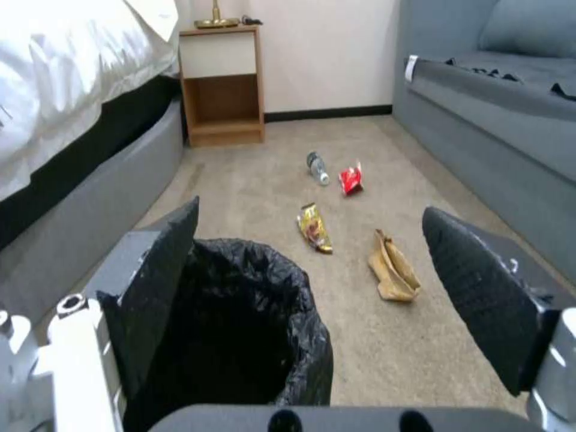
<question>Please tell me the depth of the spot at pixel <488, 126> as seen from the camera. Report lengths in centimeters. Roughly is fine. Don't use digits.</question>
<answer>ninety-six centimetres</answer>
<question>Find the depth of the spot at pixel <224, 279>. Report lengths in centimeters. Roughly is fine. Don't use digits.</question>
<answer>forty-one centimetres</answer>
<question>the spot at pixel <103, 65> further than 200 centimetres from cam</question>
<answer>no</answer>
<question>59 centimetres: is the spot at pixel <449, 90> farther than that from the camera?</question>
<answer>yes</answer>
